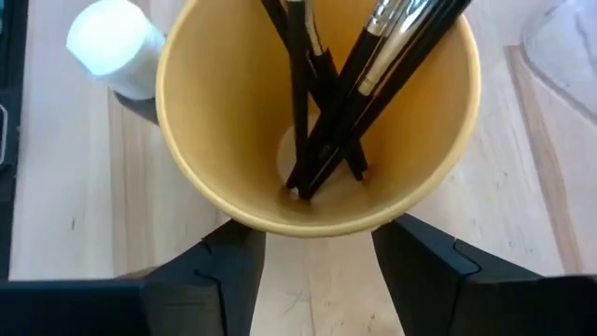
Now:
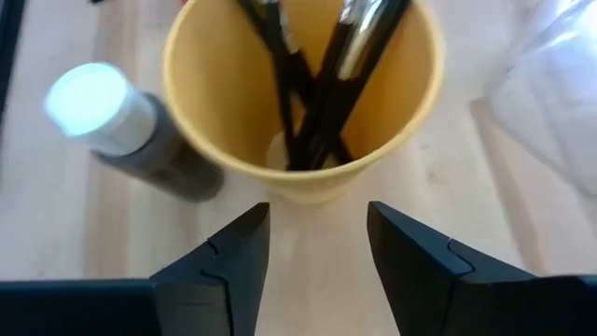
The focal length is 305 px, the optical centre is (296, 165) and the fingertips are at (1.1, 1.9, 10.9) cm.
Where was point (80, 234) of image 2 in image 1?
[106, 188]
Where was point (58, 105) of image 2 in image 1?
[78, 44]
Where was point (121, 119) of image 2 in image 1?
[140, 61]
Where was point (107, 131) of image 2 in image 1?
[127, 73]
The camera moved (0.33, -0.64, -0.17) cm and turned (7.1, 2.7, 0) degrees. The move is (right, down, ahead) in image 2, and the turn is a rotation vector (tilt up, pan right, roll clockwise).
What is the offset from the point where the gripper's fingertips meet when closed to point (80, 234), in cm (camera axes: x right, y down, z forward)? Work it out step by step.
In image 1: (106, 188)
Lens distortion: small
With the camera's turn undone = (106, 188) rotated by (-7.1, -2.7, 0) degrees = (82, 228)
Disparity in y = 228 - 234 = -6 px, too small to triangulate
Depth ≈ 18.2 cm
Right of the camera = (x - centre x) × depth / focal length = (80 - 296) × 18.2 / 305 = -12.9 cm
Down from the camera = (y - centre y) × depth / focal length = (234 - 165) × 18.2 / 305 = 4.1 cm
Offset = (right, down, depth) - fingertips = (-12.9, 4.1, 18.2) - (1.1, 1.9, 10.9) = (-14.0, 2.2, 7.3) cm
Between the fingers? no
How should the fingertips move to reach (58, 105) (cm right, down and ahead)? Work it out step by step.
In image 1: (78, 44)
Lens distortion: small
With the camera's turn undone = (78, 44) rotated by (-7.1, -2.7, 0) degrees = (65, 83)
Disparity in y = 83 - 105 = -22 px
Pixels from centre = 83 - 165 = -82 px
Depth = (focal length × move down - pixels from centre × move ahead) / disparity = (305 × (-0.64) - (-82) × (-0.17)) / (-22) = (-195.2 - 13.94) / (-22) = -209.14 / (-22) = 9.5 cm
Right of the camera = (x - centre x) × depth / focal length = (58 - 296) × 9.5 / 305 = -7.4 cm
Down from the camera = (y - centre y) × depth / focal length = (105 - 165) × 9.5 / 305 = -1.9 cm
Offset = (right, down, depth) - fingertips = (-7.4, -1.9, 9.5) - (1.1, 1.9, 10.9) = (-8.5, -3.8, -1.4) cm
Between the fingers? no
